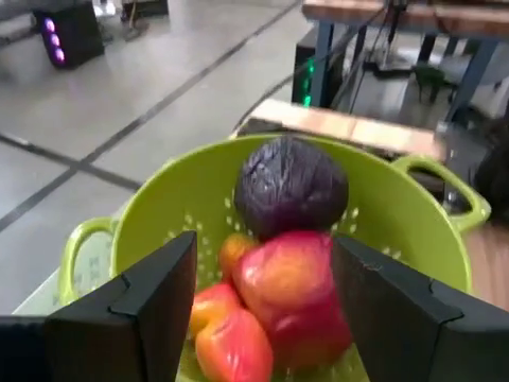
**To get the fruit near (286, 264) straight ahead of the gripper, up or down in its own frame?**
Down.

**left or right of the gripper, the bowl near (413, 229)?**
Right.

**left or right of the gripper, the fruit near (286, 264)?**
Right.

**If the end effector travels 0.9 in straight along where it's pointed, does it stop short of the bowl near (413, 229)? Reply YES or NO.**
YES.

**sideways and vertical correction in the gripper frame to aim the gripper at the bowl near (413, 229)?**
80 mm right, 20 mm down.

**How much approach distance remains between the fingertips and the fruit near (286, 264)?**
27 mm.

